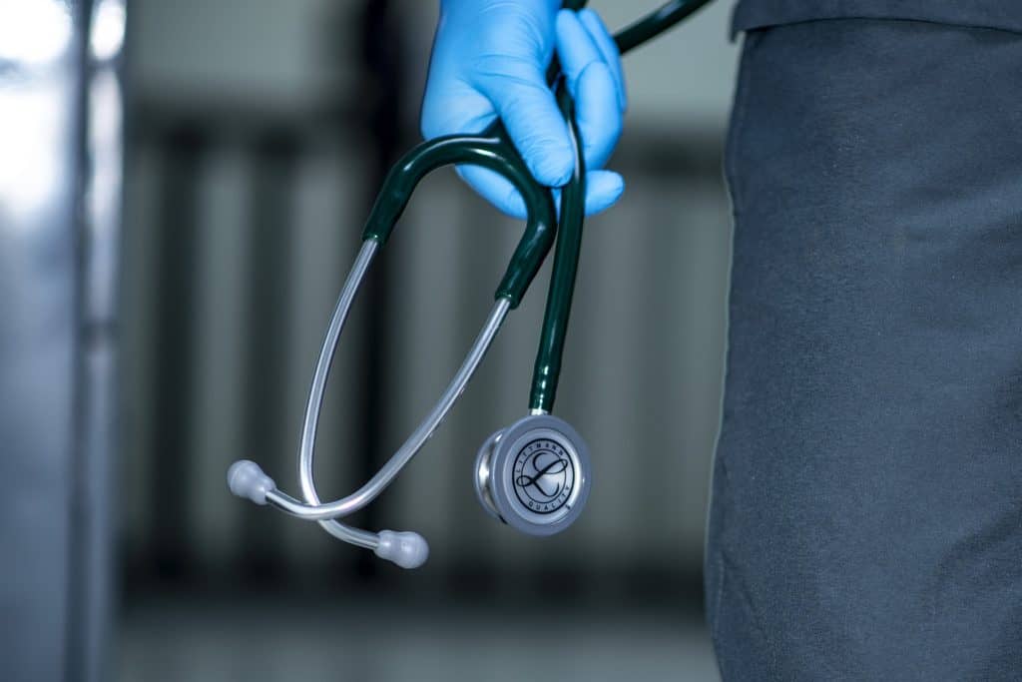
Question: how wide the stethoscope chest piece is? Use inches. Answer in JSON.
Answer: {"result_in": 1.7}

